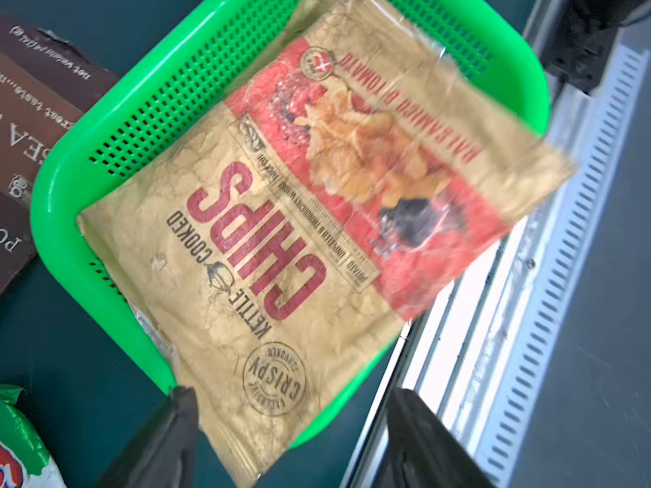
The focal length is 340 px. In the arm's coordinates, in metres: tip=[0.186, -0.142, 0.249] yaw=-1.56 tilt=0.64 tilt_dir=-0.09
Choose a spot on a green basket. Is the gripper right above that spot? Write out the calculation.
Green basket: pixel (175, 82)
Going straight down, the gripper lands at: (277, 330)
Offset right in the picture ≈ -0.082 m
Offset up in the picture ≈ 0.179 m
Picture right, in the arm's axes = (cos(yaw), sin(yaw)) = (cos(-1.56), sin(-1.56)) = (0.011, -1.000)
Picture up, in the arm's axes = (-sin(yaw), cos(yaw)) = (1.000, 0.011)
Move = offset right × picture right + offset up × picture up = -0.082 × (0.011, -1.000) + 0.179 × (1.000, 0.011) = (0.178, 0.084) m
Goal = tip + move = (0.186, -0.142) + (0.178, 0.084) = (0.364, -0.058) m
Length of the move = √(0.178² + 0.084²) = 0.197 m
Lined up (within 0.02 m)? 0.197 ≥ 0.02, so no
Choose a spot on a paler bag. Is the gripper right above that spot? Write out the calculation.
Paler bag: pixel (330, 196)
Going straight down, the gripper lands at: (277, 330)
Offset right in the picture ≈ 0.039 m
Offset up in the picture ≈ 0.090 m
Picture right, in the arm's axes = (cos(yaw), sin(yaw)) = (cos(-1.56), sin(-1.56)) = (0.011, -1.000)
Picture up, in the arm's axes = (-sin(yaw), cos(yaw)) = (1.000, 0.011)
Move = offset right × picture right + offset up × picture up = 0.039 × (0.011, -1.000) + 0.090 × (1.000, 0.011) = (0.090, -0.038) m
Goal = tip + move = (0.186, -0.142) + (0.090, -0.038) = (0.276, -0.180) m
Length of the move = √(0.090² + (-0.038)²) = 0.098 m
Lined up (within 0.02 m)? 0.098 ≥ 0.02, so no
